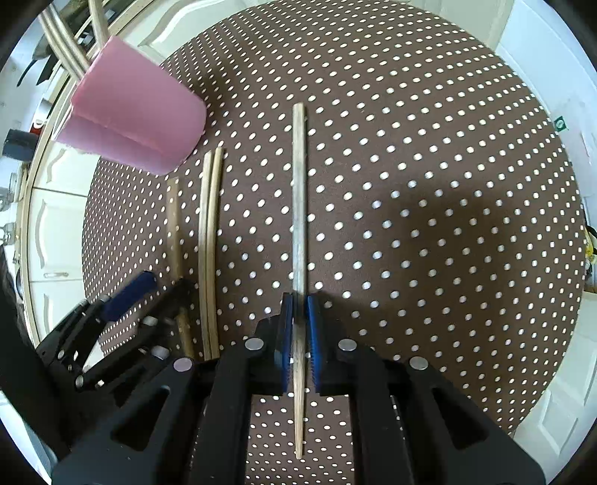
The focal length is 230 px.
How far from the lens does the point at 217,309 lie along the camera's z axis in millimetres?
121

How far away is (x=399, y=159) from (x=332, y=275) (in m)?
0.063

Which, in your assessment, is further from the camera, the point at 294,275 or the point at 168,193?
the point at 168,193

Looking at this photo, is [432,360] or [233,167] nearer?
[432,360]

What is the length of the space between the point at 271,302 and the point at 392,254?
0.204 feet

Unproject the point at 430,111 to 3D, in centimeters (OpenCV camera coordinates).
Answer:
(6.9, -6.8, 9.0)

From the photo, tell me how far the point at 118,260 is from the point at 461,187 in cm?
24.5

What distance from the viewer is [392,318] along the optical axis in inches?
3.71

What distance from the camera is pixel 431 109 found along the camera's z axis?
0.294 feet

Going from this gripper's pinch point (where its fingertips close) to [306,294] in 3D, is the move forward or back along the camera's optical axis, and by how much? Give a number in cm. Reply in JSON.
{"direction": "back", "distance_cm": 2.2}

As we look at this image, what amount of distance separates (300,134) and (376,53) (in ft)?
0.249

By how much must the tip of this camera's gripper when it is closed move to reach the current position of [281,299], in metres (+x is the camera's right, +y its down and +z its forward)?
(-0.009, -0.009, -0.020)

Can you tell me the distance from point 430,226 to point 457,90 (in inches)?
3.35

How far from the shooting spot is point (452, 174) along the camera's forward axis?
0.287ft

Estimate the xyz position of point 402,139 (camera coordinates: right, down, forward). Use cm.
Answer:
(5.1, -5.0, 9.5)

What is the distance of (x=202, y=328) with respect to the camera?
12.2 centimetres

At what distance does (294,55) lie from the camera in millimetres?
113

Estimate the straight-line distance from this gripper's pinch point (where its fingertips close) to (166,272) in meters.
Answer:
0.090

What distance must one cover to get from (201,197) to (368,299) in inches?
4.17

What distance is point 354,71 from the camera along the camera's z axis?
0.102 metres

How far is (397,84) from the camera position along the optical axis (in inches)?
3.74

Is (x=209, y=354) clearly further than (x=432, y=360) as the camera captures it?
Yes

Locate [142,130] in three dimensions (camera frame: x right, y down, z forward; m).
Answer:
(-0.088, -0.064, 0.096)

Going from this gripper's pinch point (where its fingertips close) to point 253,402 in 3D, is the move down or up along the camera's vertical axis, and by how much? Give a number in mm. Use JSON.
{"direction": "down", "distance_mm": 59}

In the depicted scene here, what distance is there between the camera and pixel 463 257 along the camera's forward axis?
85 mm
